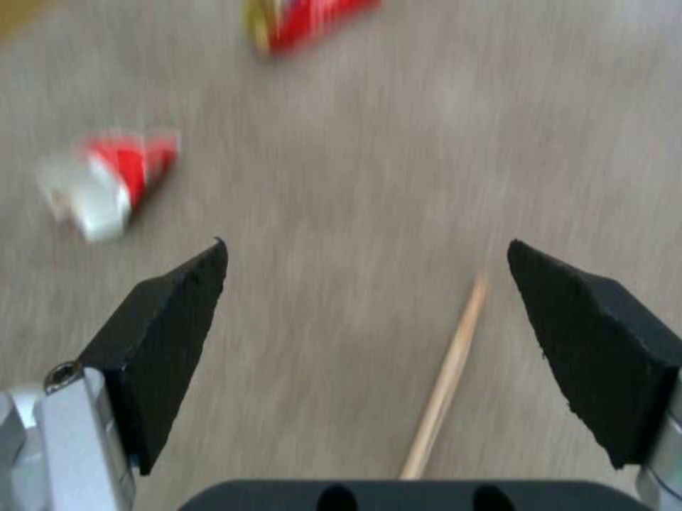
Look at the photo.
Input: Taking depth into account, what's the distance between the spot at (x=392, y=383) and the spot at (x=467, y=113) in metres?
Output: 0.276
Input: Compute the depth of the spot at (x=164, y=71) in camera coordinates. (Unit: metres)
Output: 0.513
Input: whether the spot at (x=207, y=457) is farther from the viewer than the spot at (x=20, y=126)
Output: Nope
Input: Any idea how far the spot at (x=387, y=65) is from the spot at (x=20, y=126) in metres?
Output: 0.534
